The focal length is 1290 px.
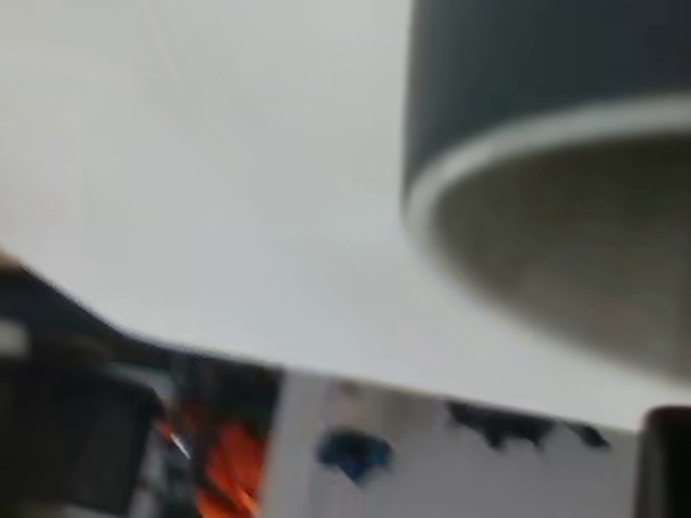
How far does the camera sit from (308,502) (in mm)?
1681

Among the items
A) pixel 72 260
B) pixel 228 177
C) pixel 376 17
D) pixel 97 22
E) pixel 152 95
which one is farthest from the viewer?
pixel 72 260

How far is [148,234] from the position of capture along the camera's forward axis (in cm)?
52.8

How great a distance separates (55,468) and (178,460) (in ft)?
1.360

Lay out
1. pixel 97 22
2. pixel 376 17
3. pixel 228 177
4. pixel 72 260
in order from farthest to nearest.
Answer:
pixel 72 260, pixel 228 177, pixel 97 22, pixel 376 17

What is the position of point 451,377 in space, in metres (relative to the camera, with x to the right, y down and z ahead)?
(0.055, 0.062, 0.670)

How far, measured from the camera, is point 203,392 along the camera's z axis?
152.81 inches

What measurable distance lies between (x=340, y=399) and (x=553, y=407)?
1.008 meters

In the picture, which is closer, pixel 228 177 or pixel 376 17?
pixel 376 17

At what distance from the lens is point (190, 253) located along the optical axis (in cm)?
54.3

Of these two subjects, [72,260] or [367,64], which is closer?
[367,64]

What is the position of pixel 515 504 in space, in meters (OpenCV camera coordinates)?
(0.211, 0.305, 1.608)

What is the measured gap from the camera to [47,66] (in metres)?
0.372

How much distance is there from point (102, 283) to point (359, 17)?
37.0 cm

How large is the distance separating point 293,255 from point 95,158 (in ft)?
0.314

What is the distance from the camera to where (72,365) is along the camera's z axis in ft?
11.676

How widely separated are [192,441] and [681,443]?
3.825 m

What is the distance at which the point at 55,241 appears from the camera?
1.889 feet

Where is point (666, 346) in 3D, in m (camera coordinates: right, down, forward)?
(0.034, 0.009, 0.135)

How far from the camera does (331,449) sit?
1642 millimetres

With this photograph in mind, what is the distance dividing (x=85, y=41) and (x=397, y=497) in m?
1.359

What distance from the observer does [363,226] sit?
45.1cm

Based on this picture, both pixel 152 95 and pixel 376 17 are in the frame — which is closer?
pixel 376 17
